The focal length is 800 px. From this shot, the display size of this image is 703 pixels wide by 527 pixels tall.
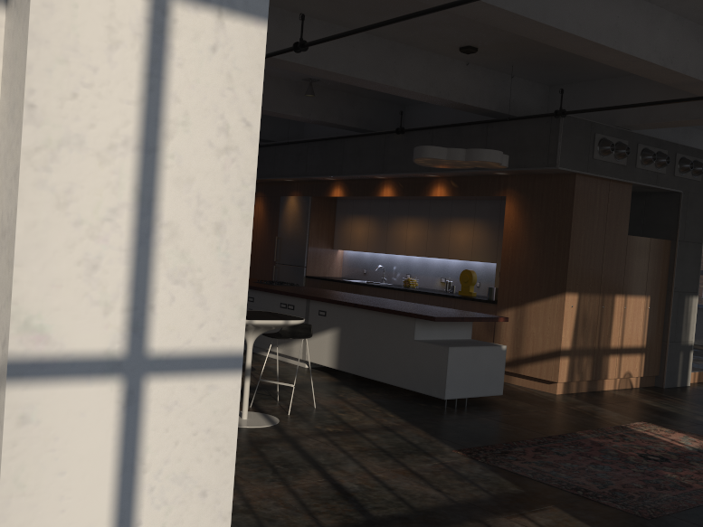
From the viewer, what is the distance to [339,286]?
13313 mm

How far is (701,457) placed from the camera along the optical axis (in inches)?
275

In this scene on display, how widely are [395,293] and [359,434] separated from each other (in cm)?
538

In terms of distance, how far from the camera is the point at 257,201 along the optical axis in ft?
50.9

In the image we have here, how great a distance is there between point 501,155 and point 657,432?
3.28 m

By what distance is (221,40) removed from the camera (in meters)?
1.37

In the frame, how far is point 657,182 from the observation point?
1059 centimetres

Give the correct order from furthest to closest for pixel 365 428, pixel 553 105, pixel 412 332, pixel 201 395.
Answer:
1. pixel 553 105
2. pixel 412 332
3. pixel 365 428
4. pixel 201 395

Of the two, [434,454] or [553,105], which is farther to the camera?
[553,105]

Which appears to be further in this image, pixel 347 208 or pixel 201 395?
pixel 347 208

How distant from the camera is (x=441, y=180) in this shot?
11.5m

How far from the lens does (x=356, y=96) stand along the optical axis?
12.5 metres

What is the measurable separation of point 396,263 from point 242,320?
12.0 metres

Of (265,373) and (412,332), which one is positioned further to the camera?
(265,373)

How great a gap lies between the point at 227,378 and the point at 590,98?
9.70 m

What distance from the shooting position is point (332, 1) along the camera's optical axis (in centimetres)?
776

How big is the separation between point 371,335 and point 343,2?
3.71m

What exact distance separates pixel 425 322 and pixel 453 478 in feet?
10.3

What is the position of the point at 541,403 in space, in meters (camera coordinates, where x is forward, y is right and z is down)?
(9.12, 2.17, 1.60)

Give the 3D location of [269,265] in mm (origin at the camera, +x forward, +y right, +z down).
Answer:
(15062, -1548, 35)

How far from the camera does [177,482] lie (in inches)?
54.1

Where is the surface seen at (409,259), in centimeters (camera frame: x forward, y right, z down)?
(1315, 95, -6)

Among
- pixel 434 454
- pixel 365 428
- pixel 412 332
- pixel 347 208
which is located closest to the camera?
pixel 434 454
